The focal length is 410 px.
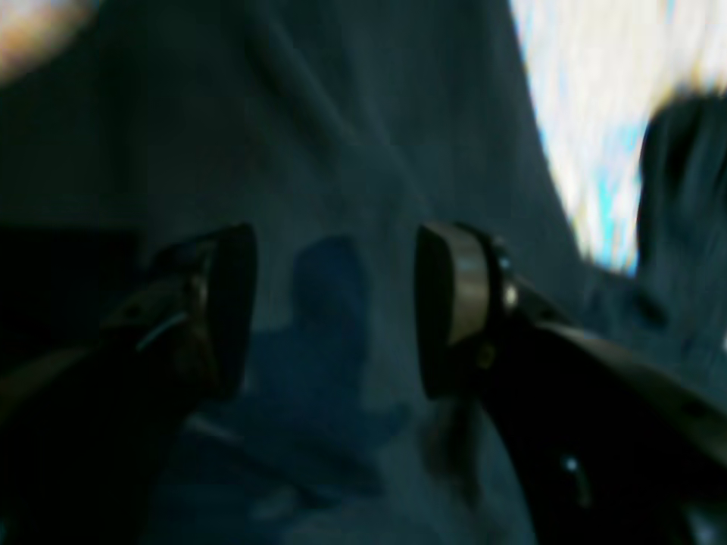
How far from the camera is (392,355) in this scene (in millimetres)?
172

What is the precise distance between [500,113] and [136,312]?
185 mm

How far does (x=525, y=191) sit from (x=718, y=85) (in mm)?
186

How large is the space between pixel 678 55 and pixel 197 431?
0.337m

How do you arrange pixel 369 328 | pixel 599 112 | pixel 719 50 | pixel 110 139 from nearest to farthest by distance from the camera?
pixel 110 139 → pixel 369 328 → pixel 599 112 → pixel 719 50

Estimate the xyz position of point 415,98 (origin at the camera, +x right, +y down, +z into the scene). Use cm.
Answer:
(2.2, -7.6, 18.2)

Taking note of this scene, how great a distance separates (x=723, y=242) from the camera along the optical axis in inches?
10.52

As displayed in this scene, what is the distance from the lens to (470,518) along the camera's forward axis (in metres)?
0.186

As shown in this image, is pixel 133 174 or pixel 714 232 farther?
pixel 714 232

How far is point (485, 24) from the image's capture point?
19.8cm

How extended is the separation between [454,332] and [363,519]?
0.125 m

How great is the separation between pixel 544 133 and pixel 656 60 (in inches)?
4.23

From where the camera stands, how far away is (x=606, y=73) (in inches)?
9.15

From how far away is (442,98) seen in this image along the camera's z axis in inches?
7.39

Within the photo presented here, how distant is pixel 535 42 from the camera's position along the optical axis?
0.694ft

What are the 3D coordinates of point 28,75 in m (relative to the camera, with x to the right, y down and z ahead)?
(-0.105, -0.062, 0.125)

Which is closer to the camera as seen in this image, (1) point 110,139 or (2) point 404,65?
(1) point 110,139

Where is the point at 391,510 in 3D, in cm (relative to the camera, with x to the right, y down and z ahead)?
(1.1, 10.0, 17.2)

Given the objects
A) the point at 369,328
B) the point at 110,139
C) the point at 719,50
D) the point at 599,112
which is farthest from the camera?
the point at 719,50

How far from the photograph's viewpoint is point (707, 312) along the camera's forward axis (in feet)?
0.853

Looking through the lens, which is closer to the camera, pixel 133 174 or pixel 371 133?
pixel 133 174

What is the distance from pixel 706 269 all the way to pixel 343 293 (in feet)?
0.787

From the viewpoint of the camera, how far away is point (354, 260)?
0.168m
